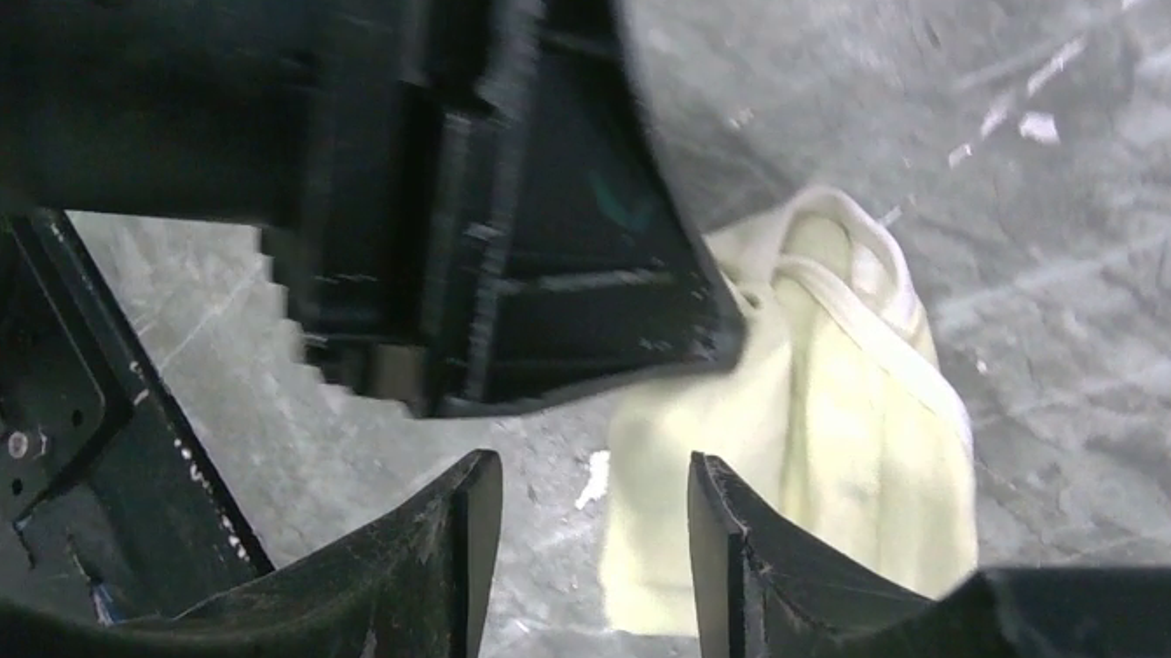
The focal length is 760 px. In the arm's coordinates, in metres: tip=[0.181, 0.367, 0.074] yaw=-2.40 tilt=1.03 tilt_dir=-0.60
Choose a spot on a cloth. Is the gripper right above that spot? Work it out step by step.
Cloth: at (835, 421)
Spot straight below the gripper: (671, 469)
Error right in the image ~ 0.041 m
Error up in the image ~ 0.012 m
Image right, in the arm's axes = (cos(yaw), sin(yaw)) = (cos(-2.40), sin(-2.40)) = (-0.737, -0.675)
Image up, in the arm's axes = (-sin(yaw), cos(yaw)) = (0.675, -0.737)
Move = error right * image right + error up * image up = 0.041 * (-0.737, -0.675) + 0.012 * (0.675, -0.737) = (-0.022, -0.037) m
New position = tip + move = (0.181, 0.367) + (-0.022, -0.037) = (0.159, 0.330) m
Length of the move = sqrt((-0.022)**2 + (-0.037)**2) = 0.043 m
Lined up (within 0.02 m)? 0.043 >= 0.02, so no
